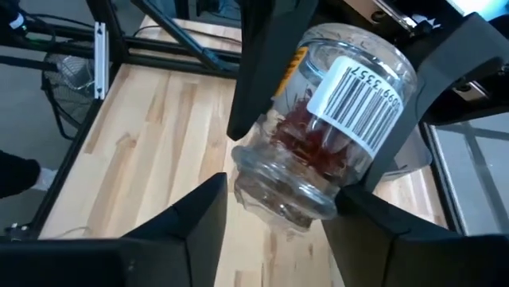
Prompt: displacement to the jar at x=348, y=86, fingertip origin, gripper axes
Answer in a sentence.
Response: Travel 0.6in to the right, 1.8in up and 0.9in back.

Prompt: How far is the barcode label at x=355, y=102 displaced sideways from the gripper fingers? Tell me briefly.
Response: Should be 0.7in to the right.

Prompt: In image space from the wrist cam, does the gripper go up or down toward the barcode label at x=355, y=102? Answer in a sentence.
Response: Move the hand up.

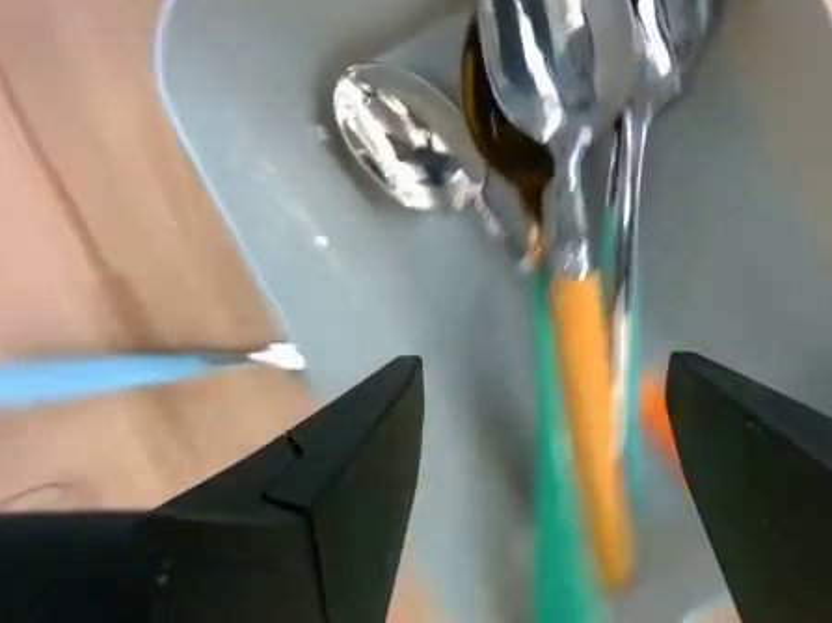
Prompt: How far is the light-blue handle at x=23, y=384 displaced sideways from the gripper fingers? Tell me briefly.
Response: Should be 7.7in to the left.

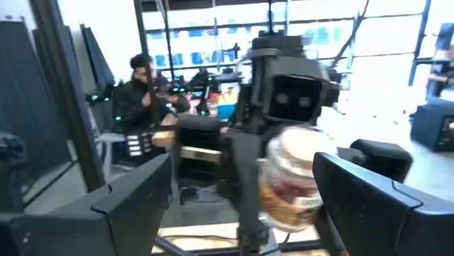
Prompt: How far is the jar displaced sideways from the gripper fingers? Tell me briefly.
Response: Should be 1.1in to the right.

